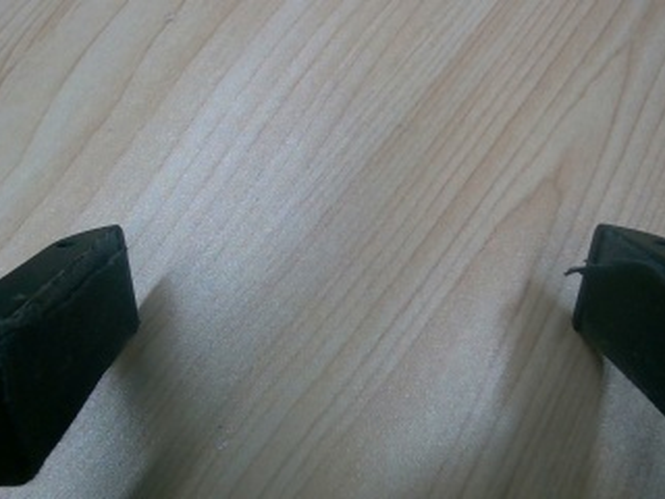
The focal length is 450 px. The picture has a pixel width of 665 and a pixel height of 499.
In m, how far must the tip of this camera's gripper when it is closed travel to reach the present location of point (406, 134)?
0.038

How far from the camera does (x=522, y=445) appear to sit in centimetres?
9.0

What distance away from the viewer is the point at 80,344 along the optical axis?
0.069 meters

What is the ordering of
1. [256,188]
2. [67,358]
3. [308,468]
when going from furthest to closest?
[256,188] > [308,468] > [67,358]

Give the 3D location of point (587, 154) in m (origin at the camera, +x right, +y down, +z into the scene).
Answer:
(0.065, -0.024, 0.116)

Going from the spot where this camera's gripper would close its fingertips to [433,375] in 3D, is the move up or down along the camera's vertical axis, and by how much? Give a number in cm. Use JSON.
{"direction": "down", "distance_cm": 1.9}

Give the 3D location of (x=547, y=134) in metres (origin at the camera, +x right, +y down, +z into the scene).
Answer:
(0.056, -0.030, 0.118)

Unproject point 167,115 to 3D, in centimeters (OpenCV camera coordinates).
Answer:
(-4.3, -3.5, 11.7)

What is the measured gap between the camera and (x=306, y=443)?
3.43 inches

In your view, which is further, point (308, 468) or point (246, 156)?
point (246, 156)

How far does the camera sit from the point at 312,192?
0.358 feet

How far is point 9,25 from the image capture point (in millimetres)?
127

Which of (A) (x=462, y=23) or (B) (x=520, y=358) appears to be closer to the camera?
(B) (x=520, y=358)

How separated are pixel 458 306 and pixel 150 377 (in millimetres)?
67

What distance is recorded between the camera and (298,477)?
3.36 inches

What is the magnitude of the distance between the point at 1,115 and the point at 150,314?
7.1cm

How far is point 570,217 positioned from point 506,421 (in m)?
0.050

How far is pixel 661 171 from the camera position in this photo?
4.50 inches

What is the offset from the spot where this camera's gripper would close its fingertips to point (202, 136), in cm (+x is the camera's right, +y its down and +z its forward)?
(-4.1, -3.6, 0.2)

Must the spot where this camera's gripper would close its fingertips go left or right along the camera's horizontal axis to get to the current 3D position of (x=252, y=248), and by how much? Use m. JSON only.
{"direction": "left", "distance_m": 0.026}

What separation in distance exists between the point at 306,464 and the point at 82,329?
0.048m

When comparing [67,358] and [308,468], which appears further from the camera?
[308,468]

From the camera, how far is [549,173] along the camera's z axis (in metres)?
0.113

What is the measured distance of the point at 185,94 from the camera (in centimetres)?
12.0

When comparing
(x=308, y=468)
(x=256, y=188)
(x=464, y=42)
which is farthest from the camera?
(x=464, y=42)

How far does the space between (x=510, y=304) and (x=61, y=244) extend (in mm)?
90
